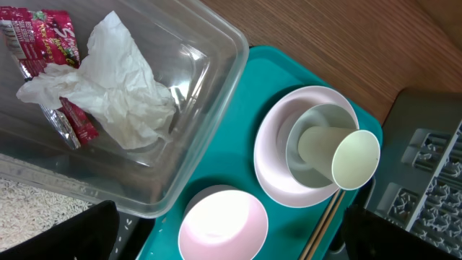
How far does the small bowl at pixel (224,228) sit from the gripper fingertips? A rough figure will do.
approximately 27 centimeters
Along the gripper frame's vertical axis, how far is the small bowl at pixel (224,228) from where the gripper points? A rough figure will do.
20 centimeters down
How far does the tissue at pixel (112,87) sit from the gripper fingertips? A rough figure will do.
approximately 20 centimeters
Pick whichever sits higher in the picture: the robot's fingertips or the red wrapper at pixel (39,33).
the red wrapper at pixel (39,33)
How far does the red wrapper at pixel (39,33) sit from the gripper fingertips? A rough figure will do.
approximately 25 centimeters
